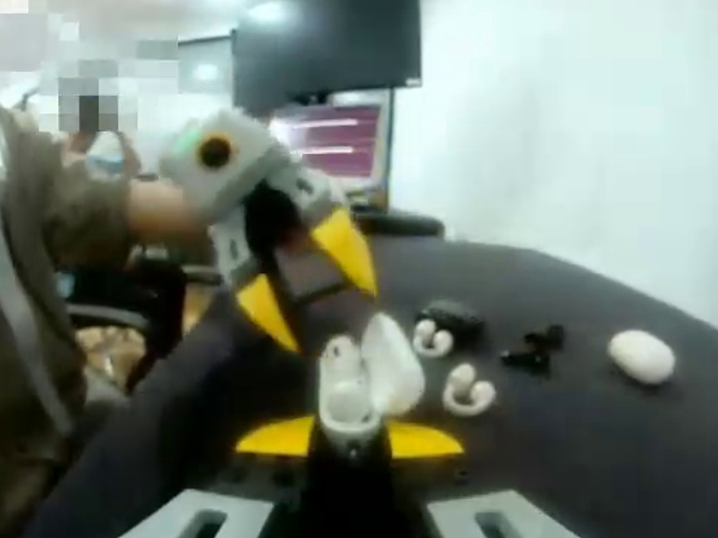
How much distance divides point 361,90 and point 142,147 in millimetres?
2482

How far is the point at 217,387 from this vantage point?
15.1cm

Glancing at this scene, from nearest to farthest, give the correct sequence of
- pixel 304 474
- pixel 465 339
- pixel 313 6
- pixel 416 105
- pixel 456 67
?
1. pixel 304 474
2. pixel 465 339
3. pixel 313 6
4. pixel 456 67
5. pixel 416 105

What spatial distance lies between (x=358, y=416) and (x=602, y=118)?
769mm

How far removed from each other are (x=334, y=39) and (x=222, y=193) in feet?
2.452

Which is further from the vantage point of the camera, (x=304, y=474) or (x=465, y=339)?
(x=465, y=339)

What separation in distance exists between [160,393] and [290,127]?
886 millimetres

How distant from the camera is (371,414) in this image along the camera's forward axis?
9.7cm

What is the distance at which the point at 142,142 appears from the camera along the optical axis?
2.174 m

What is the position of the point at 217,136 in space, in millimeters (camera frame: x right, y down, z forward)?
(-90, -85, 177)

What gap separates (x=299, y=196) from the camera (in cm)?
18.7

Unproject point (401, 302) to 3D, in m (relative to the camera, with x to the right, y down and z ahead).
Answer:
(0.042, 0.033, 0.310)

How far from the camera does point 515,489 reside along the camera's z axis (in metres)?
0.091

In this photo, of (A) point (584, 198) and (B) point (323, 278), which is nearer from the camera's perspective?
(B) point (323, 278)

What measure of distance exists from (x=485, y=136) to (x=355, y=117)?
0.535 metres

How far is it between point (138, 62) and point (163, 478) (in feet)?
10.743

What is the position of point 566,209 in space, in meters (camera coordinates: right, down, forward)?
(0.516, -0.149, 0.661)

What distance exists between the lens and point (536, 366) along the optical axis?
0.188m

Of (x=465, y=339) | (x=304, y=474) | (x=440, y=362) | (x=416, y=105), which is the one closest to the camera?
(x=304, y=474)

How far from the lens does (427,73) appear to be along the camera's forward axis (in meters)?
1.540

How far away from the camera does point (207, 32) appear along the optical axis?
2.052m

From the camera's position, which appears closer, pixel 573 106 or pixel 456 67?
pixel 573 106

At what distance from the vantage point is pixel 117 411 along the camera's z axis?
11.6 centimetres
